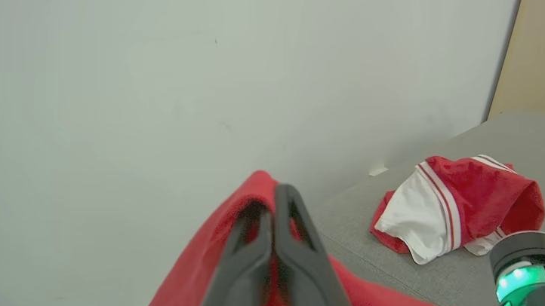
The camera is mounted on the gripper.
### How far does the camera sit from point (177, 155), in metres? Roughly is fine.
0.68 metres

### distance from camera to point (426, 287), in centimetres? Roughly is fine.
49 centimetres

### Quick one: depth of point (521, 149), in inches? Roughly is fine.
32 inches

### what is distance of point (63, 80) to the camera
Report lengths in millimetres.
517 millimetres

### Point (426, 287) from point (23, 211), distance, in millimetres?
592 millimetres

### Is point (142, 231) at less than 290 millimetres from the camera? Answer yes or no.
no

